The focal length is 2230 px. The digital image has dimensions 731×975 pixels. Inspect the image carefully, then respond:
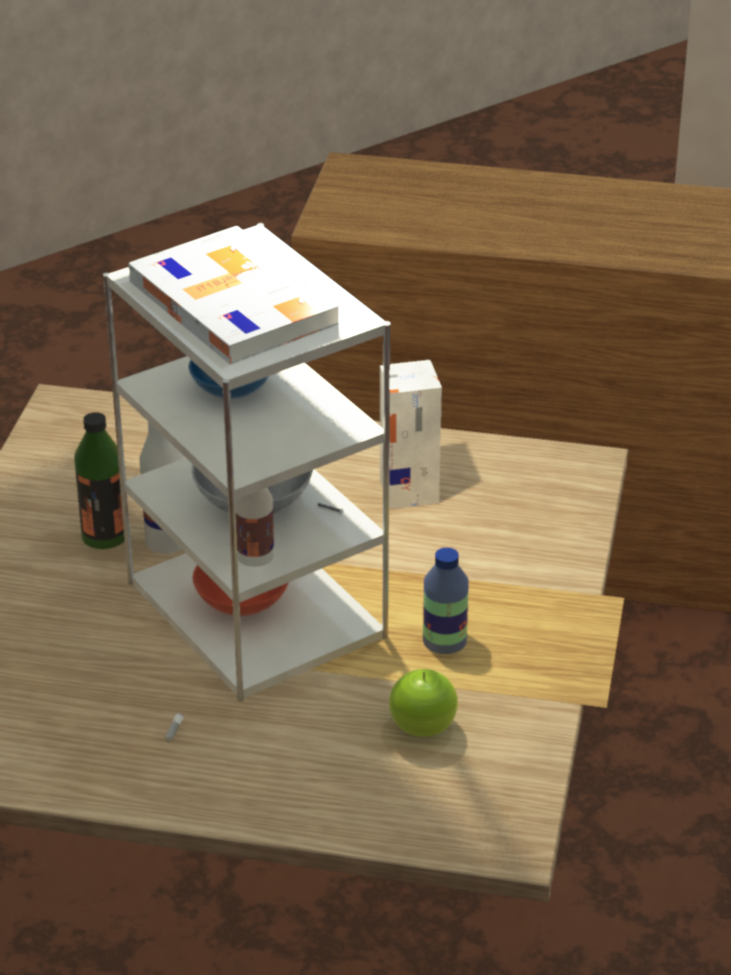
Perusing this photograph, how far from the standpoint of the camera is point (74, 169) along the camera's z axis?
534.3 centimetres

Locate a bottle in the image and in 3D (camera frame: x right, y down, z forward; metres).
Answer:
(98, 486), at (-0.356, -0.002, 2.971)

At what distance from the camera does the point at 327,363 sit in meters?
4.14

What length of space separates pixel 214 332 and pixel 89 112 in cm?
288.3

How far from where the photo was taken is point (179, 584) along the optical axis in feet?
9.67

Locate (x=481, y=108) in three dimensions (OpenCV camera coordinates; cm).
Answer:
(31.4, -103.1, 605.2)

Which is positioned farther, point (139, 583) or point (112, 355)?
point (139, 583)

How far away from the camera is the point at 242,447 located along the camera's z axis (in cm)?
266.7

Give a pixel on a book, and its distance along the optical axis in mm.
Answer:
(234,294), 2605 mm

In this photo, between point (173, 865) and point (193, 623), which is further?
point (173, 865)

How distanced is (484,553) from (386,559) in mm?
260

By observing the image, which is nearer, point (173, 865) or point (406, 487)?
point (406, 487)

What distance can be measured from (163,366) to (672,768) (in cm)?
153.7

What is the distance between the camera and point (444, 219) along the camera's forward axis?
159.20 inches

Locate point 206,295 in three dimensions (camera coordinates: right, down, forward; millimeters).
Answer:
(-186, -224, 2603)

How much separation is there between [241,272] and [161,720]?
563mm

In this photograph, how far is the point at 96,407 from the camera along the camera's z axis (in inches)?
130.42

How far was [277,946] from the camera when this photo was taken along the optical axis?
361.2 cm

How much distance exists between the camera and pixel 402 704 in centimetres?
268.9
